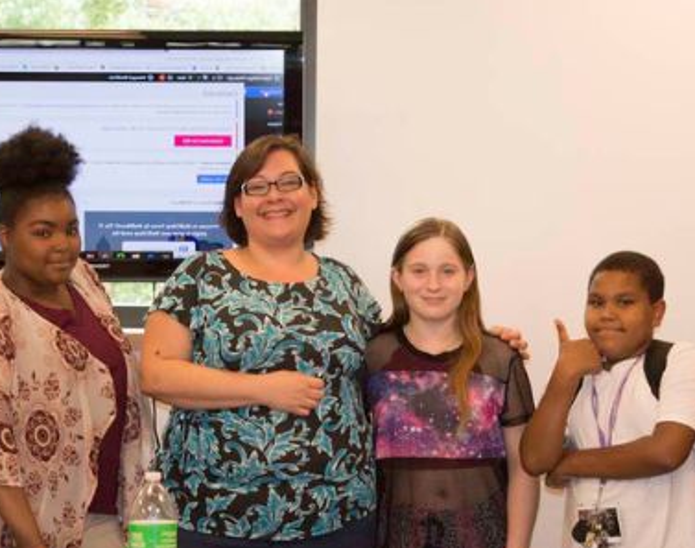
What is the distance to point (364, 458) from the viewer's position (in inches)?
145

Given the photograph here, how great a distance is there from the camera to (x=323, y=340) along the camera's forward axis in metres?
3.65

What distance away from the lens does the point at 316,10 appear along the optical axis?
17.3 feet

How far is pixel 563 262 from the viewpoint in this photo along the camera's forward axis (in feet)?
16.4

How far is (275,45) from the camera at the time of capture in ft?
16.0

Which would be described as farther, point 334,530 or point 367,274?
point 367,274

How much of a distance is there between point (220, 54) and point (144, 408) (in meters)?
1.42

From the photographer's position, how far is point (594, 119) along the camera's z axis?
5003mm

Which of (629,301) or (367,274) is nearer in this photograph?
(629,301)

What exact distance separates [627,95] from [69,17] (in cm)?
190

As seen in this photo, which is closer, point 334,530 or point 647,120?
point 334,530

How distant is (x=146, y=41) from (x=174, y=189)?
1.54 ft

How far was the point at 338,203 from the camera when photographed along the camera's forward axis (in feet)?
16.6

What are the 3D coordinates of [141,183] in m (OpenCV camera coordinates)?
(-0.66, -0.29, 4.95)

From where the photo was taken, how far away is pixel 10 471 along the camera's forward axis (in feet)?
11.6

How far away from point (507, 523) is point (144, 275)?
165 cm

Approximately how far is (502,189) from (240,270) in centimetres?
151

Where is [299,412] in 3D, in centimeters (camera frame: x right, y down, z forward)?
(-11, 32, 356)

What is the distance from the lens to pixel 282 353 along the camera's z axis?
143 inches

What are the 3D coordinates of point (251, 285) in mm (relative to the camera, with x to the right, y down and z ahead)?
(-228, 26, 3698)

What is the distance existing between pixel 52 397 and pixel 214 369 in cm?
40
